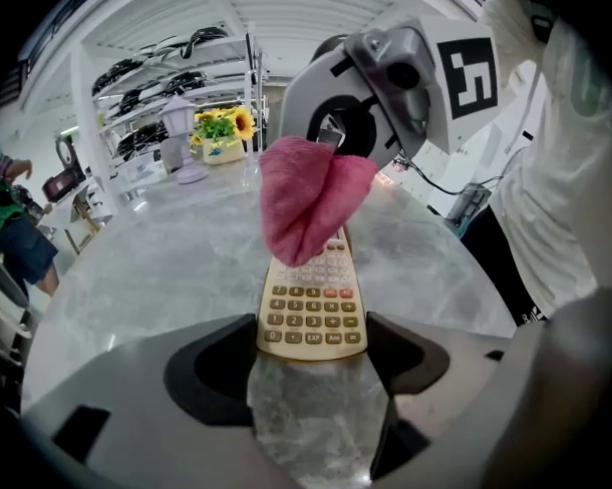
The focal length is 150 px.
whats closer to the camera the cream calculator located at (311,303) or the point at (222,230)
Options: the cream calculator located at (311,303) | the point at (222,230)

the cream calculator located at (311,303)

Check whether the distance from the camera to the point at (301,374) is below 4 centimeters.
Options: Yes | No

No

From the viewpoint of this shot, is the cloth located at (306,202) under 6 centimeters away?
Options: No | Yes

No

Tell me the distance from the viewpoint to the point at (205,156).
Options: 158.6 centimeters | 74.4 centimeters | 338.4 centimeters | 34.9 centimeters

34.9 centimeters

